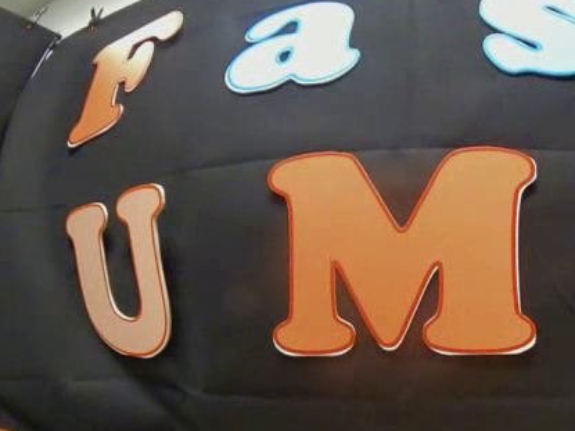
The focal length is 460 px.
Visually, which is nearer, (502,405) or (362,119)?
(502,405)

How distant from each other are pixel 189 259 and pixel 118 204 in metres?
0.192

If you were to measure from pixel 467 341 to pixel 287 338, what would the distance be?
0.806 feet

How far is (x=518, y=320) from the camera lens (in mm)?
479

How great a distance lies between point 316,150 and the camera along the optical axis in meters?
0.639

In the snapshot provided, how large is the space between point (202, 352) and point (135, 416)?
0.208 m

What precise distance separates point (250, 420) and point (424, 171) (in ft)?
1.572

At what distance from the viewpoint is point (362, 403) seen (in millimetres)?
541

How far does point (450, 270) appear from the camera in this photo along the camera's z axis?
522 millimetres

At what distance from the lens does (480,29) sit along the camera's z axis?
0.606 m

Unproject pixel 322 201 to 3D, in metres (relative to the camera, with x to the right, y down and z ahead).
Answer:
(0.046, -0.021, 0.609)

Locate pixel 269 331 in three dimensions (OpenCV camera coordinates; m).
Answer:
(-0.029, 0.181, 0.607)

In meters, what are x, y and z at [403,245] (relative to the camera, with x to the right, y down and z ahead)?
(0.148, 0.043, 0.551)

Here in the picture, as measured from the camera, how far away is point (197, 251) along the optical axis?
2.231 feet

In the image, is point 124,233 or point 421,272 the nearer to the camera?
point 421,272

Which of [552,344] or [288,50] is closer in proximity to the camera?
[552,344]

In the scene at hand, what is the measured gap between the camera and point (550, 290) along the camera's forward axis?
47.7 centimetres

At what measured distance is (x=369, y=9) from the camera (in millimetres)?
692

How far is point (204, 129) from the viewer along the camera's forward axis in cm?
73.1

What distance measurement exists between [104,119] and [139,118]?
0.107 m

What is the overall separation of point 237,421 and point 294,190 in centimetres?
39.7
